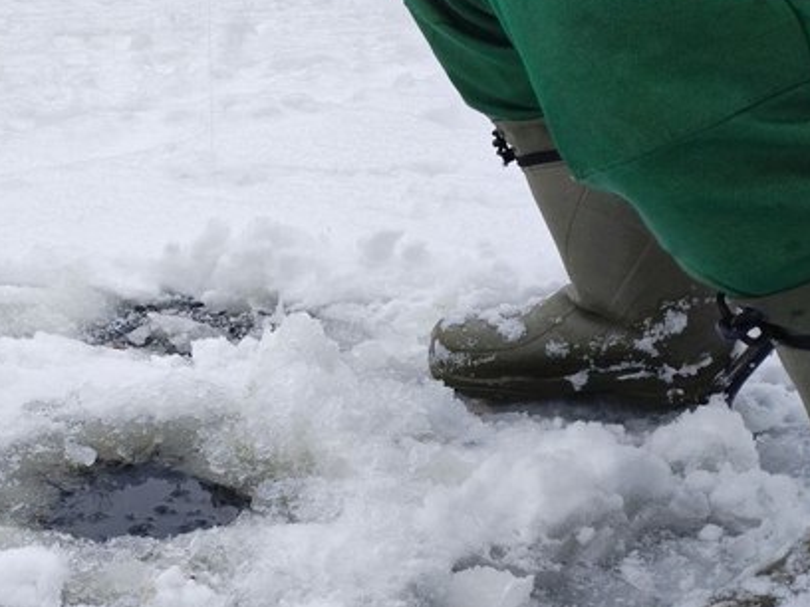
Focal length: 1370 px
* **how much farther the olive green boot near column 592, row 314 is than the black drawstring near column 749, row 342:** 276 millimeters
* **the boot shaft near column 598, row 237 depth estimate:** 1072 millimeters
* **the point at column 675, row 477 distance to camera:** 1007 millimeters
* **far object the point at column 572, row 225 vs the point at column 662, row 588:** the point at column 572, row 225
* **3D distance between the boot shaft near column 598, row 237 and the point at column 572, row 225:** 22 millimeters
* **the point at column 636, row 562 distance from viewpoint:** 944 millimeters
